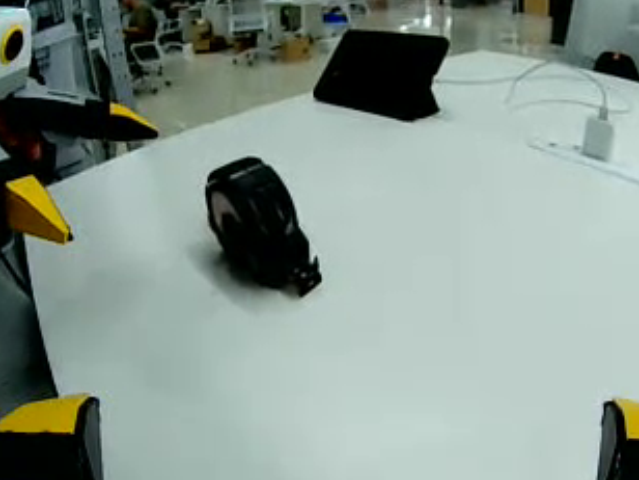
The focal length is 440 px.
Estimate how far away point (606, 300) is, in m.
0.286
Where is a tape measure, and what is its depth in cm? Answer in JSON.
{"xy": [252, 210], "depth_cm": 31.2}
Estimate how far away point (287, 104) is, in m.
0.750
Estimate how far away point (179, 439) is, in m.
0.208
